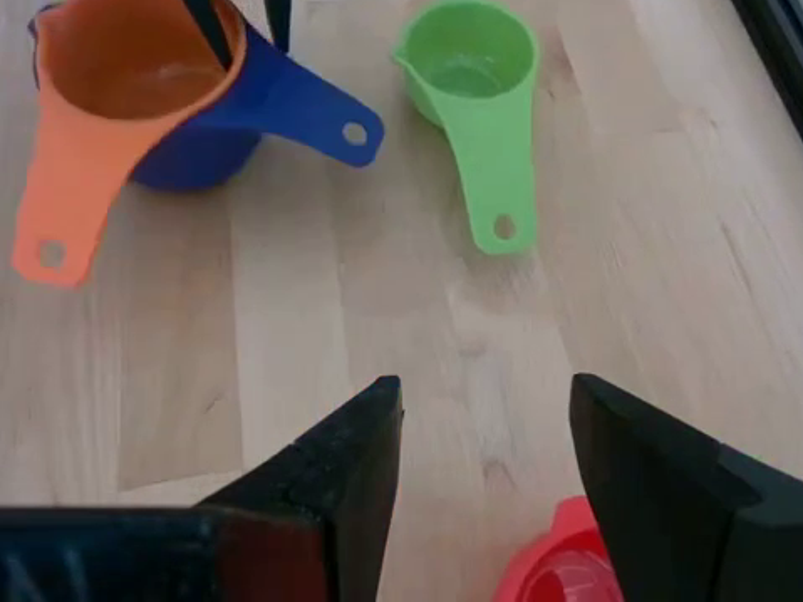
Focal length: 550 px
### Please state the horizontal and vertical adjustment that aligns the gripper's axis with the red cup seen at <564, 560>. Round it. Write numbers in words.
right: three centimetres, then down: nine centimetres

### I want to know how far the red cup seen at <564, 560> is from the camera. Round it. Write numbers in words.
eighteen centimetres

